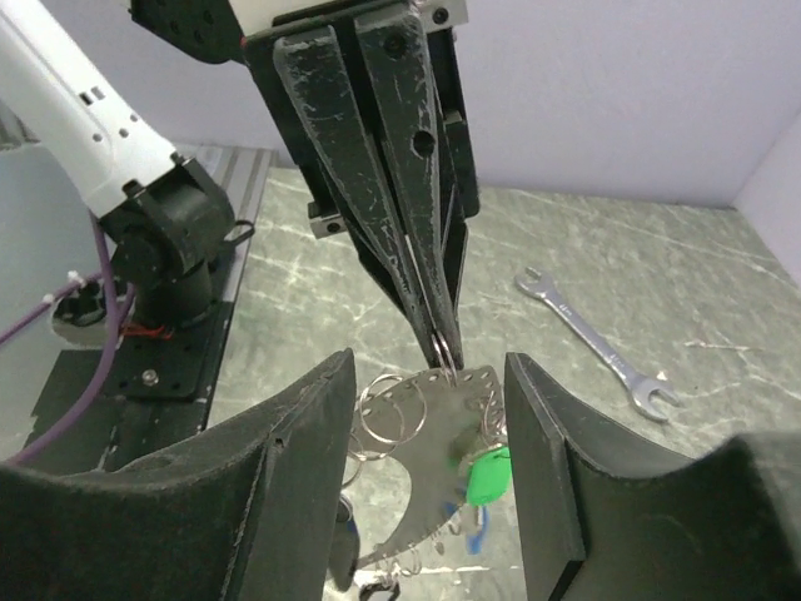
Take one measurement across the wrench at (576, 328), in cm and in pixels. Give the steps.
Actual span ~ 19.8 cm
Edges: (517, 275), (652, 396)
Apparent span = sqrt((652 - 517)**2 + (396 - 275)**2) = 181 px
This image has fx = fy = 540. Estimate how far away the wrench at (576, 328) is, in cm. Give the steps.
Distance = focal length * actual span / apparent span = 540 * 19.8 / 181 = 59.1 cm
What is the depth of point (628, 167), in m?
0.802
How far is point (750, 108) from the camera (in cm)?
75.5
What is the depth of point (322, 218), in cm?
24.4
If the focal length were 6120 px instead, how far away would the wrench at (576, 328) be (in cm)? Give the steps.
Distance = focal length * actual span / apparent span = 6120 * 19.8 / 181 = 669.5 cm
